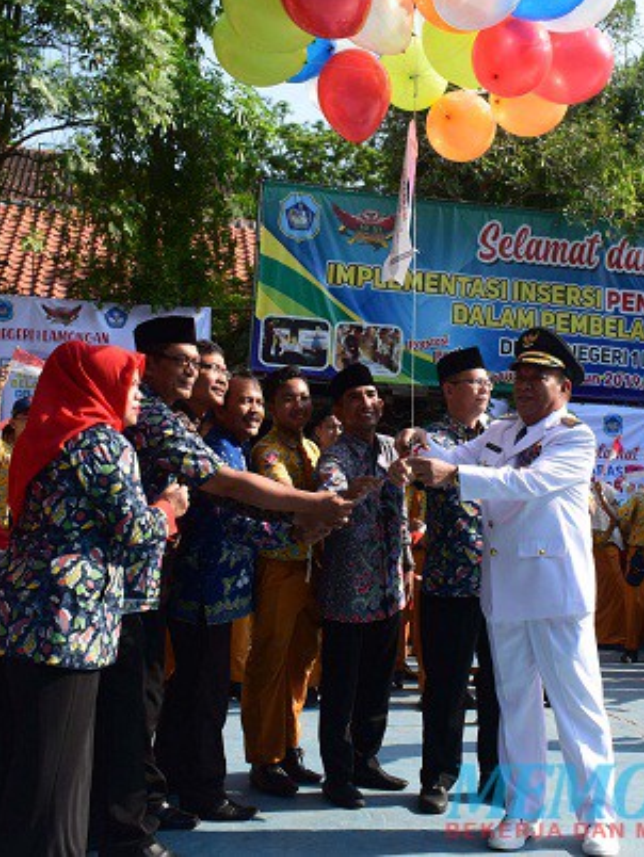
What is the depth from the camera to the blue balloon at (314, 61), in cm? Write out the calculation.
Edge pixels: (327, 39), (296, 83)
Physical size parallel to the image plane ≈ 29.1 cm
Size in pixels = √((327 - 296)² + (83 - 39)²) = 54 px
Focal length ≈ 1080 px
Distance = focal length × physical size / size in pixels = 1080 × 29.1 / 54 = 582.0 cm
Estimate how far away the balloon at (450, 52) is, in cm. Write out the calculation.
Edge pixels: (423, 22), (478, 88)
Physical size parallel to the image plane ≈ 44.3 cm
Size in pixels = √((478 - 423)² + (88 - 22)²) = 86 px
Distance = focal length × physical size / size in pixels = 1080 × 44.3 / 86 = 556.3 cm
